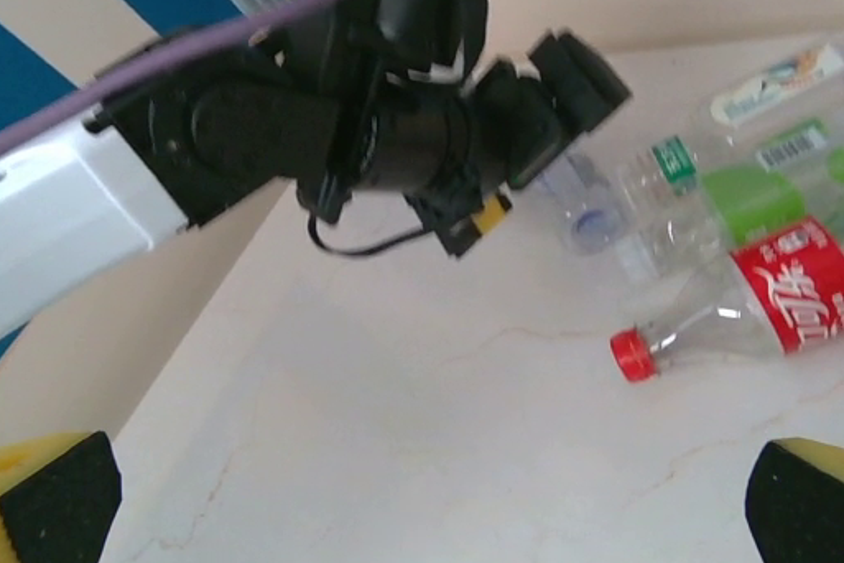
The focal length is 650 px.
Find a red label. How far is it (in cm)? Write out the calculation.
Pixel: (811, 293)
Opposite edges: (778, 233), (830, 336)
Span in pixels = √((830 − 778)² + (336 − 233)²) = 115 px
Actual span ≈ 5.7 cm
Distance = focal length × actual span ÷ span in pixels = 650 × 5.7 ÷ 115 = 32.2 cm
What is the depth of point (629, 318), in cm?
42.9
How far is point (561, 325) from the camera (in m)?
0.456
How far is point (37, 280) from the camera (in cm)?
24.3
